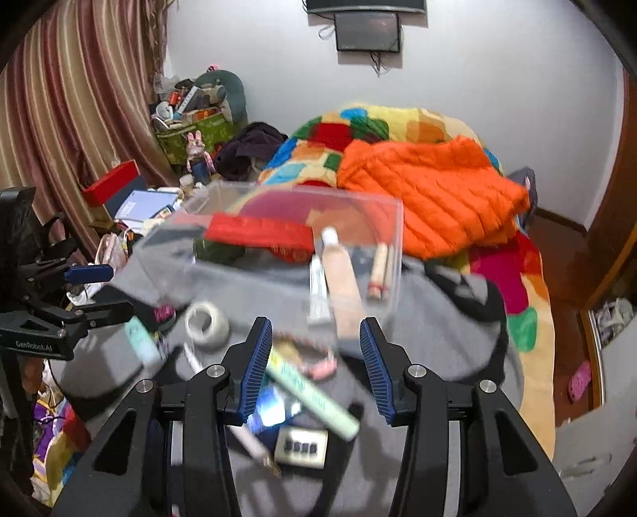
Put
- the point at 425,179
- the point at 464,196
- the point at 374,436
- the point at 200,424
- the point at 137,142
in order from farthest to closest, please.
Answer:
the point at 137,142
the point at 425,179
the point at 464,196
the point at 374,436
the point at 200,424

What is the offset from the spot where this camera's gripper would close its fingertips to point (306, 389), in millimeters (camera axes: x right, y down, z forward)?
(-6, 54, 33)

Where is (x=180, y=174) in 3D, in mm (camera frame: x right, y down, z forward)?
(-1114, -757, 1764)

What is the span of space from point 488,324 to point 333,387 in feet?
0.556

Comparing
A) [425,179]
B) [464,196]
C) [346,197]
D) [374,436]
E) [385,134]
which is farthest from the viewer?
[385,134]

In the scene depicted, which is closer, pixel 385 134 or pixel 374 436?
pixel 374 436

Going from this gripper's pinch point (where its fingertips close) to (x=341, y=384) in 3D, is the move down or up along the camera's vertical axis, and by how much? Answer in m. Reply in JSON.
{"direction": "down", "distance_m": 0.063}

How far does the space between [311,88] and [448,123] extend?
115.0cm

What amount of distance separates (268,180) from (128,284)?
527 millimetres

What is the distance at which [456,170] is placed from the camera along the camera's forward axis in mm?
513

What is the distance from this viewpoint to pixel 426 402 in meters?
0.057

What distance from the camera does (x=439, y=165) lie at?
51.9 cm

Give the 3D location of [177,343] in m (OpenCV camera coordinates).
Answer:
(-0.138, 0.080, 0.215)

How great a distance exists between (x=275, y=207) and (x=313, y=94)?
5.222 ft

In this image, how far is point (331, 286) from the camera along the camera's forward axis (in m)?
0.250

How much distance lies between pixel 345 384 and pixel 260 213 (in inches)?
9.56

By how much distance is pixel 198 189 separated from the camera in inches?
39.99

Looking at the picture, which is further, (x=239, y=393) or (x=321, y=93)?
(x=321, y=93)

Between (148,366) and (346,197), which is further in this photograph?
(346,197)

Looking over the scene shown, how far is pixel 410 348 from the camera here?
20.7 centimetres

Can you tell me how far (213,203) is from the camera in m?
0.325

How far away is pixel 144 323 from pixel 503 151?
6.644 feet

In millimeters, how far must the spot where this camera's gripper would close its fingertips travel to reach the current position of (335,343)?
79

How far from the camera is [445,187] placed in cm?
44.7

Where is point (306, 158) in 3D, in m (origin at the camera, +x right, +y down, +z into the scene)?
(-0.021, -0.338, 0.735)

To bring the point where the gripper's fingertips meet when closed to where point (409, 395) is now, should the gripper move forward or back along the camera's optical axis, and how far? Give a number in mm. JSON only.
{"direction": "back", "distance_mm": 65}

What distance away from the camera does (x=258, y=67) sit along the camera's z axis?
53.33 inches
